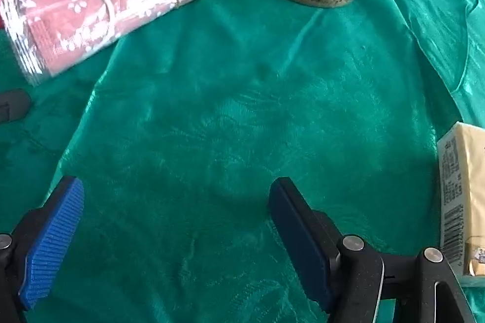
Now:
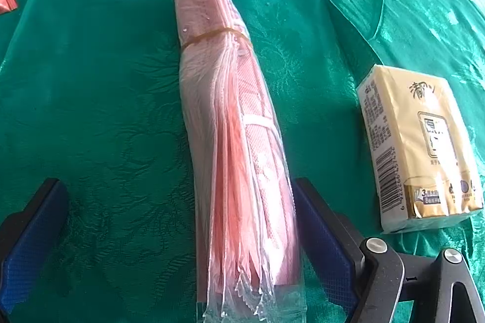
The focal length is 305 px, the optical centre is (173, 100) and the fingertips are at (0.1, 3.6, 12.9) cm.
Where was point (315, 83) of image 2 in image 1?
[401, 132]
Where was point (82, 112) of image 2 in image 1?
[185, 132]
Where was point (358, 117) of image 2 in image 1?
[435, 171]
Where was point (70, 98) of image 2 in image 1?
[174, 116]
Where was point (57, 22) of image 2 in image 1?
[160, 40]
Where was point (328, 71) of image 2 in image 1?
[413, 121]
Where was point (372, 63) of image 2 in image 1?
[454, 119]
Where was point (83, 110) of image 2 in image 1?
[186, 130]
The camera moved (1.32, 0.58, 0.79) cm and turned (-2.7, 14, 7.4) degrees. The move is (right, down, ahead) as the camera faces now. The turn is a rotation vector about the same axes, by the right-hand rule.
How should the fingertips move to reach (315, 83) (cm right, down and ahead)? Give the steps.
In image 1: (401, 132)
Lens distortion: too large to triangulate
Depth ≈ 15.1 cm
Right of the camera ≈ 7.6 cm
Down from the camera ≈ -0.9 cm
From the fingertips = (right, down, depth) - fingertips = (7.6, -0.9, 15.1) - (0.1, 3.6, 12.9) = (7.5, -4.5, 2.2) cm
Between the fingers? no
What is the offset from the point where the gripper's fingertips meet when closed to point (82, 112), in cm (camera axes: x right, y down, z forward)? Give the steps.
In image 1: (185, 132)
Lens distortion: too large to triangulate
Depth ≈ 14.4 cm
Right of the camera = (x - centre x) * depth / focal length = (82 - 173) * 14.4 / 305 = -4.3 cm
Down from the camera = (y - centre y) * depth / focal length = (112 - 100) * 14.4 / 305 = 0.6 cm
From the fingertips = (right, down, depth) - fingertips = (-4.3, 0.6, 14.4) - (0.1, 3.6, 12.9) = (-4.4, -3.0, 1.5) cm
Between the fingers? no
